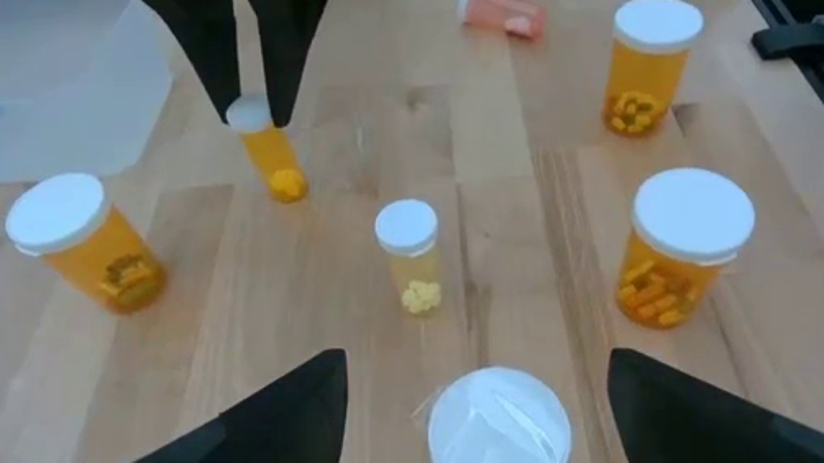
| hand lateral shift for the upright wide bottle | Right 1.0 centimeters |
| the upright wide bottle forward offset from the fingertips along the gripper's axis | 4.1 centimeters |
